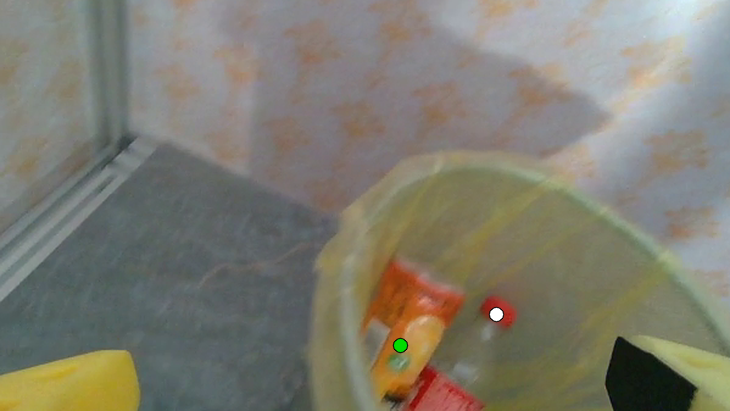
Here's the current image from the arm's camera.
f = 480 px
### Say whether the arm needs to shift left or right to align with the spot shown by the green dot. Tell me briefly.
Confirmed: right.

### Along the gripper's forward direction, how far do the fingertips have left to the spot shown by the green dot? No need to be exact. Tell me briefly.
19cm from the fingertips.

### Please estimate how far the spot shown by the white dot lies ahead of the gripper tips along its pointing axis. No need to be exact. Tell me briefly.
26cm.

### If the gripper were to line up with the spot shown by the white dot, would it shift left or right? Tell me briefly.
Right, judging by the image.

